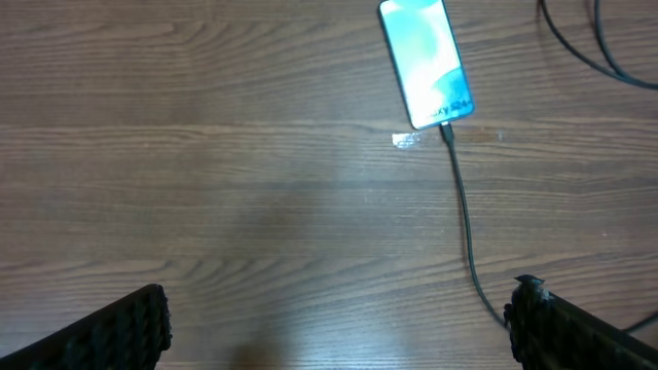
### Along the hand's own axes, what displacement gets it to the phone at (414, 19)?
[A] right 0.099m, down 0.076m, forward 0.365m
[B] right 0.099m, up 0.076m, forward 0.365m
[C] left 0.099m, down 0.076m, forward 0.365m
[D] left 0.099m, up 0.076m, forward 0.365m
B

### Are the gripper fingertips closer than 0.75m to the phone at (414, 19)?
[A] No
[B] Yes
B

